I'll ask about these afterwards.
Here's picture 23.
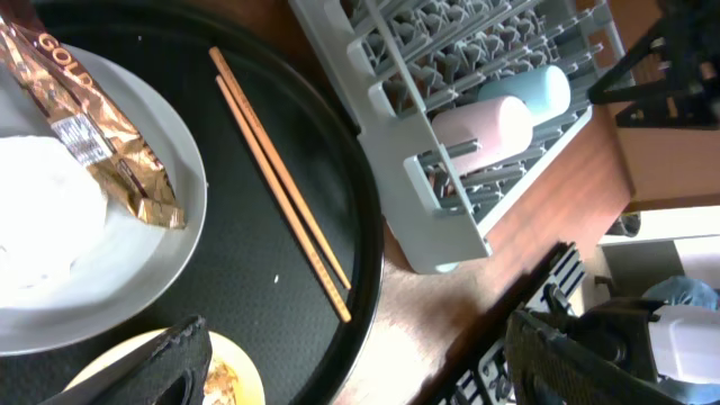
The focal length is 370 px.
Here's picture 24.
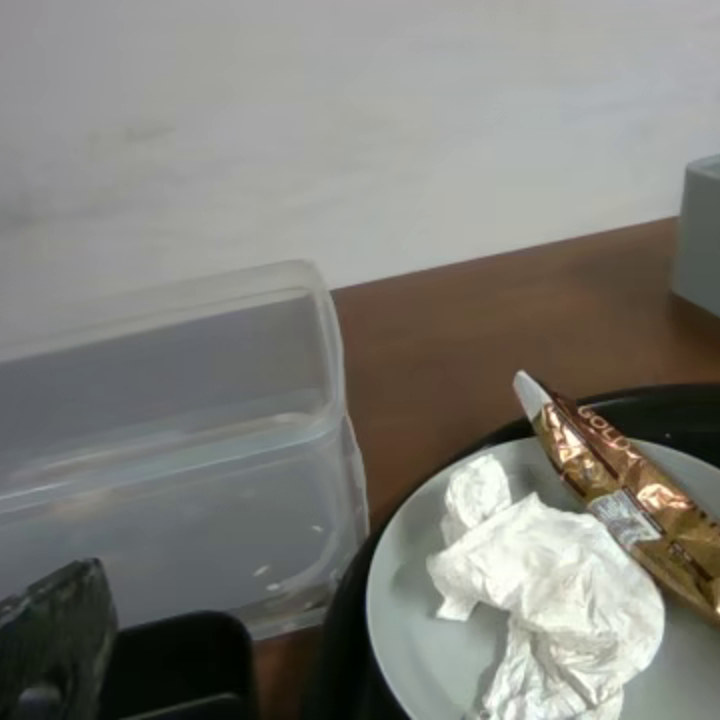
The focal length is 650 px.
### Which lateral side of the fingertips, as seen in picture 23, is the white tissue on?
left

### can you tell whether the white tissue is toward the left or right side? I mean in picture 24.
right

